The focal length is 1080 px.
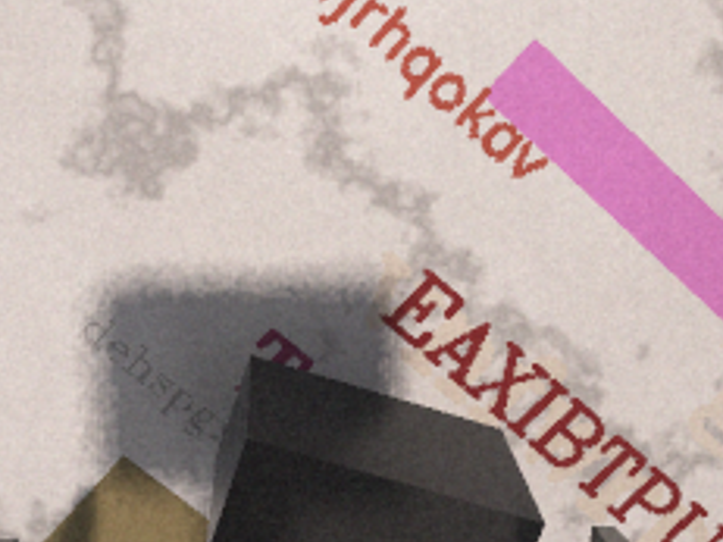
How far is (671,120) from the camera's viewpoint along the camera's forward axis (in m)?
0.210

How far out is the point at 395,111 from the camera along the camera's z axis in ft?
0.672

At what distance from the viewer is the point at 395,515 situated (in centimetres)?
18.7

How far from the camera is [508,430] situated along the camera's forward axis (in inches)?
8.92

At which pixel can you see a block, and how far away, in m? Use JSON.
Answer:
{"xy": [370, 499], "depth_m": 0.186}

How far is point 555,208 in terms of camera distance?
0.699ft

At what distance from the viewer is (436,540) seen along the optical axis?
19.0 cm

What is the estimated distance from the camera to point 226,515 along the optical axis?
185 mm

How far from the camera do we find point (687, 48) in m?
0.206
